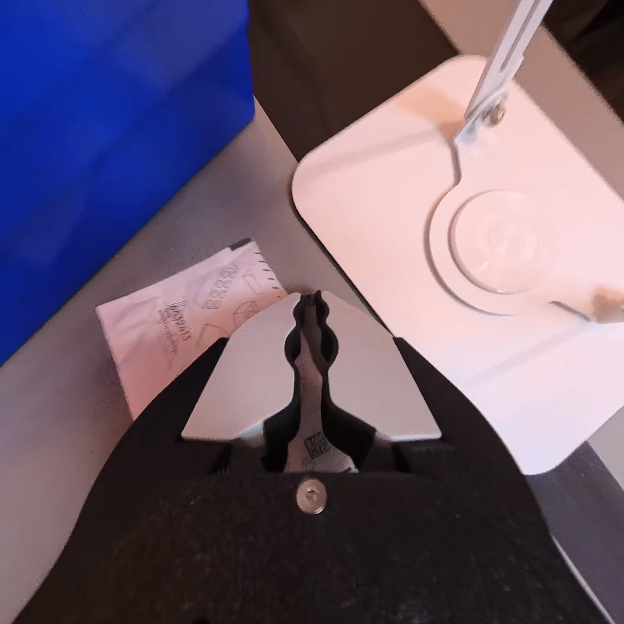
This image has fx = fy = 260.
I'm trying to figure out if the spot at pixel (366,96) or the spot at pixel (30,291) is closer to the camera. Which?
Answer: The spot at pixel (30,291).
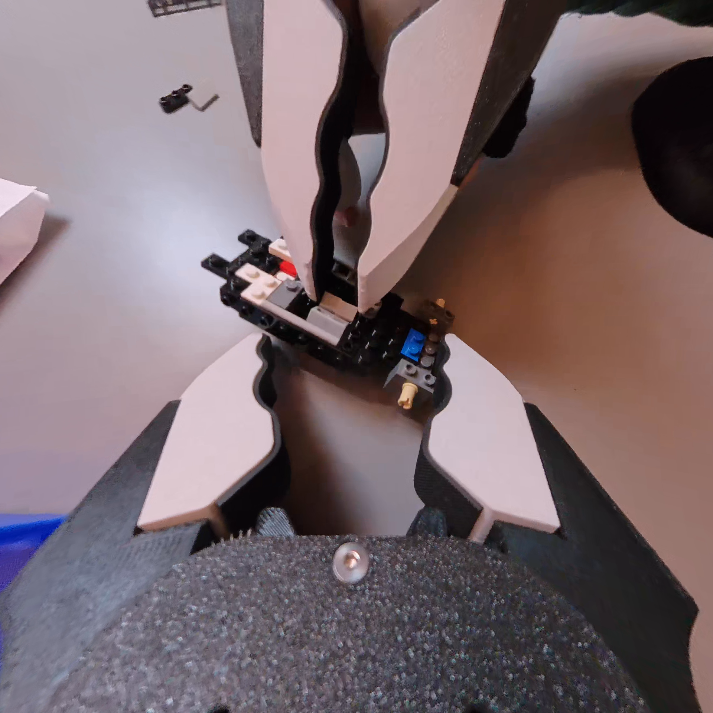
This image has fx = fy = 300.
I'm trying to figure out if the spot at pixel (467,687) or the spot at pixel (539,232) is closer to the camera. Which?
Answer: The spot at pixel (467,687).
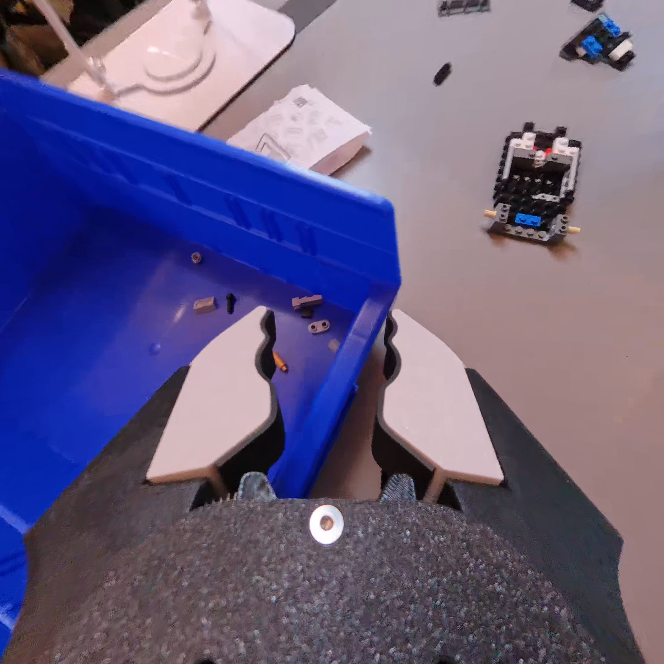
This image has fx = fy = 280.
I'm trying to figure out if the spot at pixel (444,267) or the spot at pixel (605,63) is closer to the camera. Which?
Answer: The spot at pixel (444,267).
